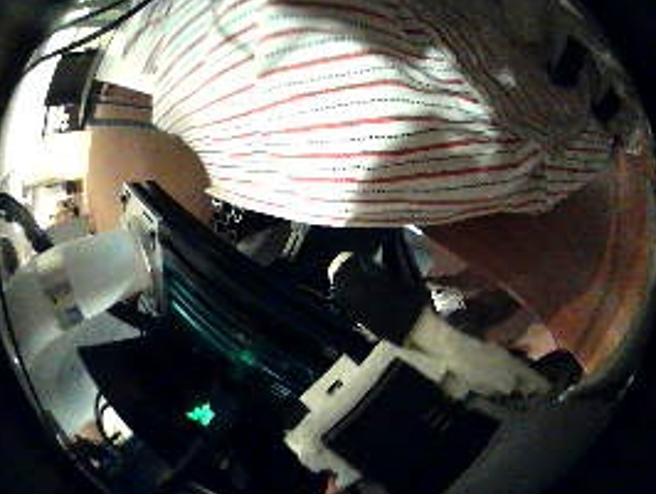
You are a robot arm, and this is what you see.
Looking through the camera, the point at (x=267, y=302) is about 15.9 cm away.
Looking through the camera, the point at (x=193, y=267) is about 17.3 cm away.
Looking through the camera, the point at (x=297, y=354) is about 16.5 cm away.
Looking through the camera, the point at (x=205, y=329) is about 20.3 cm away.
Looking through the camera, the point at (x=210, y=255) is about 16.9 cm away.
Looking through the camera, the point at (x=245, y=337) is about 17.9 cm away.
